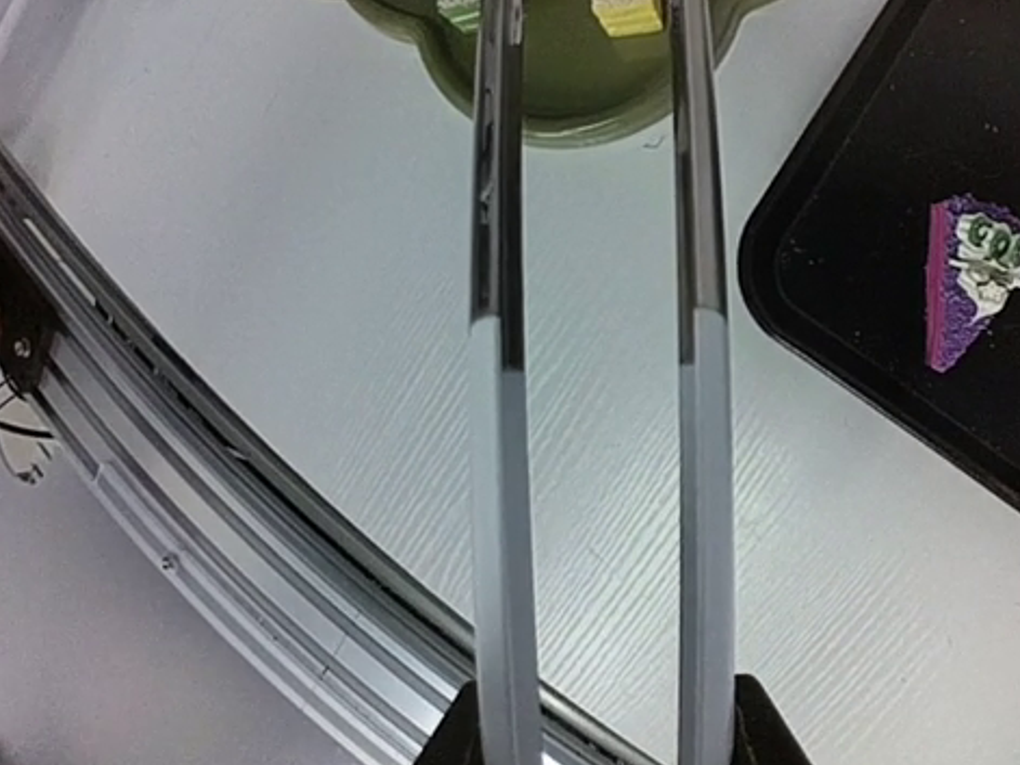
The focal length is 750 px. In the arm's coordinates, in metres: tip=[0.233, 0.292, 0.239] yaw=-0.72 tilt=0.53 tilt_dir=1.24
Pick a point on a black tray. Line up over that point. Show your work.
Black tray: at (1001, 79)
Going straight down, the gripper lands at: (731, 462)
Error right in the image ≈ 0.134 m
Error up in the image ≈ 0.172 m
Image right, in the arm's axes = (cos(yaw), sin(yaw)) = (cos(-0.72), sin(-0.72)) = (0.752, -0.659)
Image up, in the arm's axes = (-sin(yaw), cos(yaw)) = (0.659, 0.752)
Move = error right × image right + error up × image up = 0.134 × (0.752, -0.659) + 0.172 × (0.659, 0.752) = (0.214, 0.041) m
New position = tip + move = (0.233, 0.292) + (0.214, 0.041) = (0.447, 0.333) m
Distance to move = √(0.214² + 0.041²) = 0.218 m
Lined up before moving (within 0.02 m)? 0.218 ≥ 0.02, so no
